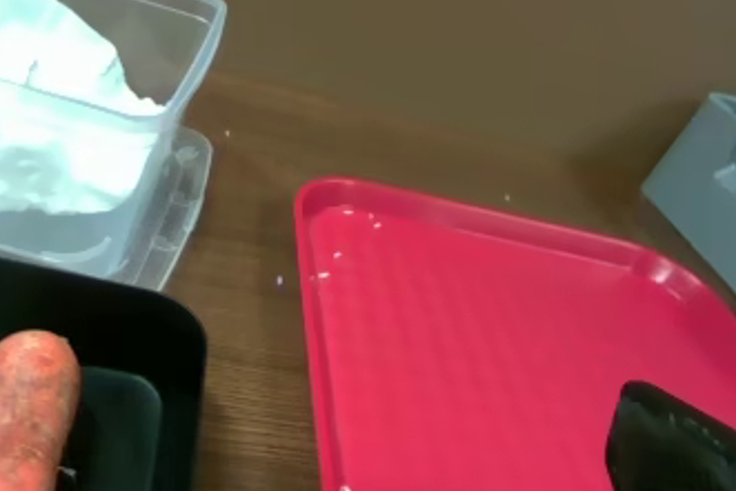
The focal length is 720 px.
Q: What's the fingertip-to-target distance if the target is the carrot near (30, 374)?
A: 18.2 centimetres
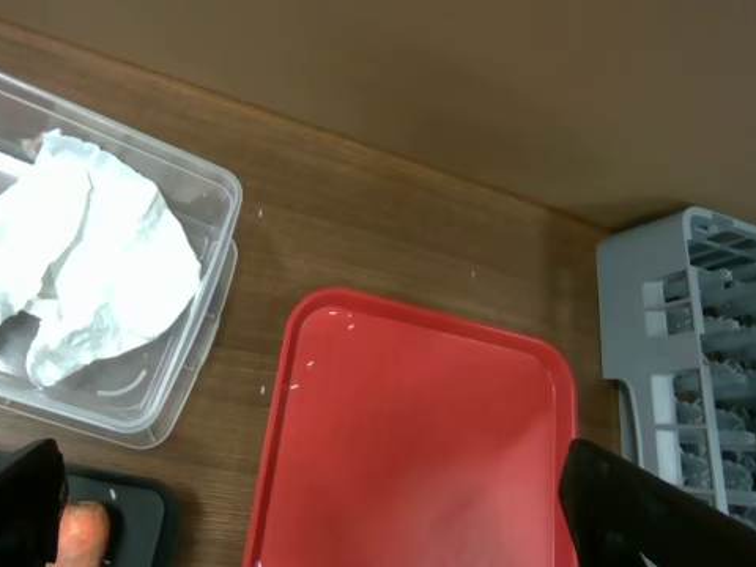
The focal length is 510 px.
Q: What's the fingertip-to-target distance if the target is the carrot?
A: 30.4 centimetres
